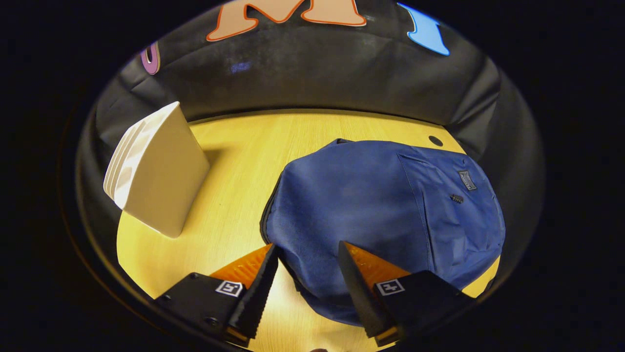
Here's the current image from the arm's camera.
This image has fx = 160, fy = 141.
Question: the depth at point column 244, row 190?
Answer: Its depth is about 234 mm.

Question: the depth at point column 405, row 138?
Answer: Its depth is about 363 mm.

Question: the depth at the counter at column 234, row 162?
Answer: Its depth is about 279 mm.

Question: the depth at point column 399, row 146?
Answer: Its depth is about 247 mm.

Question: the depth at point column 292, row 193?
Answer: Its depth is about 183 mm.

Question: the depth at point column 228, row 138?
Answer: Its depth is about 337 mm.

